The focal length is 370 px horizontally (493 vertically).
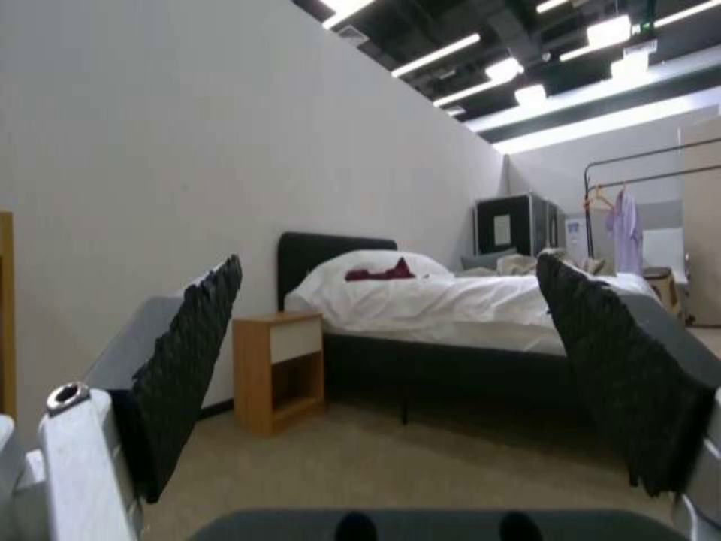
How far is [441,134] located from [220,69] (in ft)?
9.521

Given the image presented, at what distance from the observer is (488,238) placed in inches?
195.79

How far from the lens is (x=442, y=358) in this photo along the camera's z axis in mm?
1744

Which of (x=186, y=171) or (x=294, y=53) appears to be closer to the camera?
(x=186, y=171)

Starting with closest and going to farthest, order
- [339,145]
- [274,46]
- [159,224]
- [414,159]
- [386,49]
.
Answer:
1. [159,224]
2. [274,46]
3. [339,145]
4. [414,159]
5. [386,49]

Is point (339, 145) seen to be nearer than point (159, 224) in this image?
No

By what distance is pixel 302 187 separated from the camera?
271.4 cm

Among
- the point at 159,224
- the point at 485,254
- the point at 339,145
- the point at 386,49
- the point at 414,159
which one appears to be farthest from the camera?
the point at 386,49

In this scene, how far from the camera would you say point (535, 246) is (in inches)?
185.47

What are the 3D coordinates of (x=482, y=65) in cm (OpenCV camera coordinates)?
(227.1, -292.2, 688.3)

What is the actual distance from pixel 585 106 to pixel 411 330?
20.844 ft

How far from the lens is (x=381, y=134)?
3.494m

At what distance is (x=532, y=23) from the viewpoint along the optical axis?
5.839 metres

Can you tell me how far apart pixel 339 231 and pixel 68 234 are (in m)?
1.804

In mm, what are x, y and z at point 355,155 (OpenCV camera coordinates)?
(-60, -759, 3179)

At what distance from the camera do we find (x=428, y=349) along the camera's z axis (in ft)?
5.855

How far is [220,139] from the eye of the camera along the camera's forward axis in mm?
2207

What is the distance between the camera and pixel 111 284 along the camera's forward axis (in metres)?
1.760

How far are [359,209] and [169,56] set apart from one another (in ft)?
5.503

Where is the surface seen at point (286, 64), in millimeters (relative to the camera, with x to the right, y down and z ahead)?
(-545, -1113, 2602)

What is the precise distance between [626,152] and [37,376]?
6.333 meters

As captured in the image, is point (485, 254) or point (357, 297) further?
point (485, 254)

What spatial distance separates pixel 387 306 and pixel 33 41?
1.821 meters
